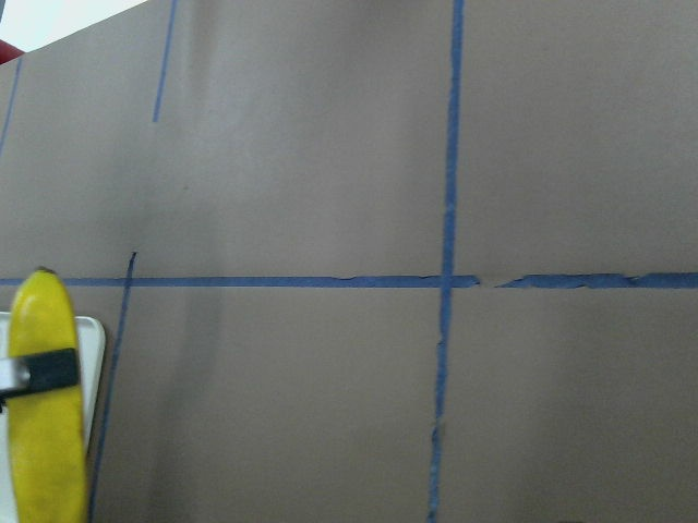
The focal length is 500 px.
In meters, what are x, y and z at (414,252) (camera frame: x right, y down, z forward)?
(0.054, -0.006, 0.424)

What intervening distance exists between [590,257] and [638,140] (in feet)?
0.292

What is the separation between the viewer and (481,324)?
0.384m

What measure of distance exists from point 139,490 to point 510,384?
0.408 metres

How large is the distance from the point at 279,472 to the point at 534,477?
8.64 inches

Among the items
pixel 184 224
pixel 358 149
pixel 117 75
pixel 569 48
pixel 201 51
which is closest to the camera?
pixel 569 48

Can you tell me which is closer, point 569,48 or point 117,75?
point 569,48

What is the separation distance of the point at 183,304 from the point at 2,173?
521 millimetres

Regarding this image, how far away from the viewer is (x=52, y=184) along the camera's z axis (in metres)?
0.744

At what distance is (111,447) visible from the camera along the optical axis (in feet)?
1.856

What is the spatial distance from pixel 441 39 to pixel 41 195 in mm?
630

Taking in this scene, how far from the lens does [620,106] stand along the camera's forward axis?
0.363 m

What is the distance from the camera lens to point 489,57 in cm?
42.4

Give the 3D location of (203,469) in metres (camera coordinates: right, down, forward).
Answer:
(-0.144, 0.205, 0.493)

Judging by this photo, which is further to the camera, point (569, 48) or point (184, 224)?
point (184, 224)

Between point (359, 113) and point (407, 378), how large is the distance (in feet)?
0.818

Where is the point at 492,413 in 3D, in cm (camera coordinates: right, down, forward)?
(10.3, 11.2, 36.7)

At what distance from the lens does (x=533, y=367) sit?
1.177 ft

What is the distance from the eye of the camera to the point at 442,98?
438 millimetres

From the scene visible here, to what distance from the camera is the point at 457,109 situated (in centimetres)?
42.9

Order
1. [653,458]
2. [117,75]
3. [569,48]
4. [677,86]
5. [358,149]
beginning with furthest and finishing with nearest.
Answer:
1. [117,75]
2. [358,149]
3. [569,48]
4. [677,86]
5. [653,458]

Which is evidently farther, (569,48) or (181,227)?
(181,227)

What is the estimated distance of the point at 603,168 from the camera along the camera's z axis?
14.21 inches
